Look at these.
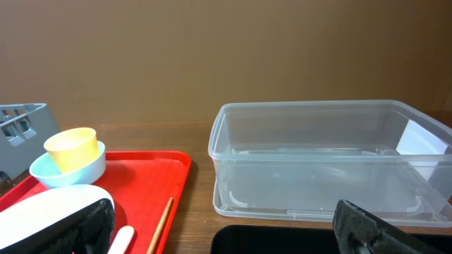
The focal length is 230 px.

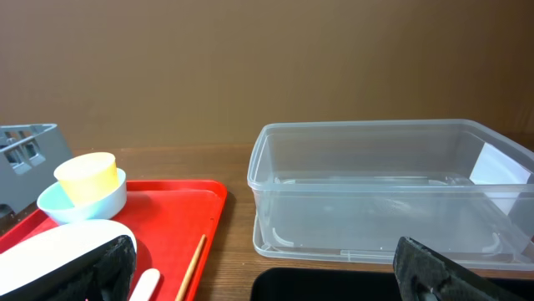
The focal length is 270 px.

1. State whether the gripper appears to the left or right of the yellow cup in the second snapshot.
right
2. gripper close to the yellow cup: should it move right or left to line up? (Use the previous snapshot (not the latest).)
left
